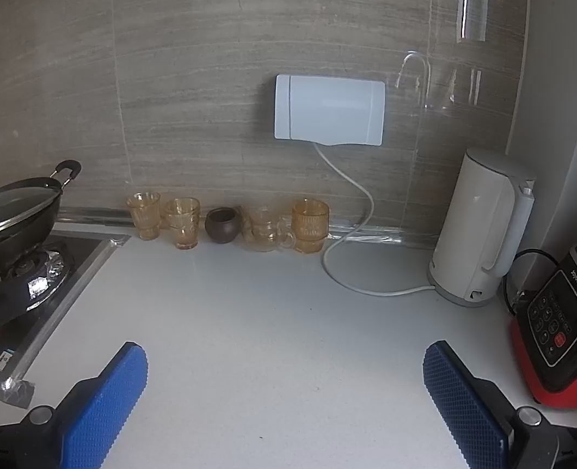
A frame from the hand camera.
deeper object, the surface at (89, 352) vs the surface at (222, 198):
The surface at (222, 198).
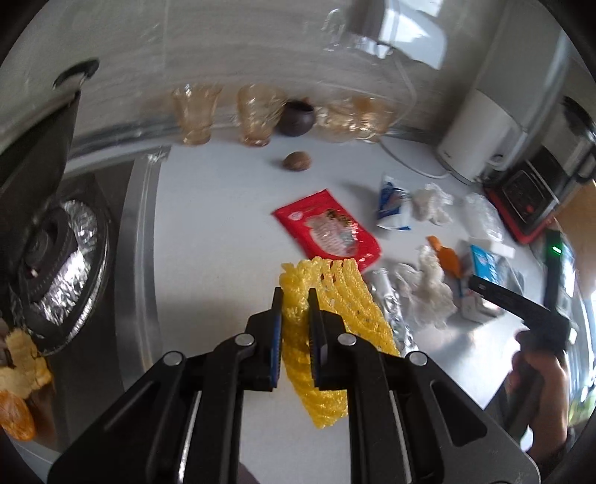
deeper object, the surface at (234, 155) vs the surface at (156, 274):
The surface at (234, 155).
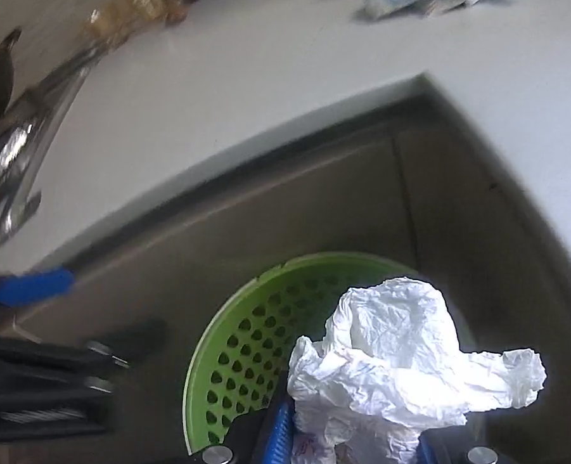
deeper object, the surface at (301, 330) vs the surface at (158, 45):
The surface at (158, 45).
